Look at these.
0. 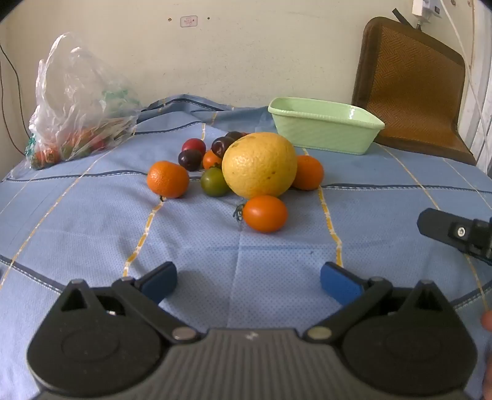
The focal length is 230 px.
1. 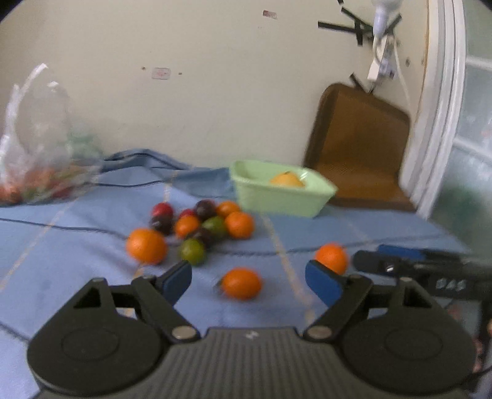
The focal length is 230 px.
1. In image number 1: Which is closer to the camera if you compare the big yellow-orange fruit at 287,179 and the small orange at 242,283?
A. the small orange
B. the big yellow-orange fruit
A. the small orange
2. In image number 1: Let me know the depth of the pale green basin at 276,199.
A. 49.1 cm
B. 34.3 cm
B. 34.3 cm
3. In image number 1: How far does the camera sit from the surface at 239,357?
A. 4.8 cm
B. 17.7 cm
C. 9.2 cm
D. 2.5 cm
A. 4.8 cm
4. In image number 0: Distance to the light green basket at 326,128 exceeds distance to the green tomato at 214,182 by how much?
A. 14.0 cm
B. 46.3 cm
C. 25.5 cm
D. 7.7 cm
D. 7.7 cm
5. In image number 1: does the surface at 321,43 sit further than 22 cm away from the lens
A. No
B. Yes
B. Yes
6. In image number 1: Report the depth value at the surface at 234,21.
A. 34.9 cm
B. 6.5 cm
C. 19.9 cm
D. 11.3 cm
A. 34.9 cm
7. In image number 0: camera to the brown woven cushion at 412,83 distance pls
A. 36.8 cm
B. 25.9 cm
A. 36.8 cm
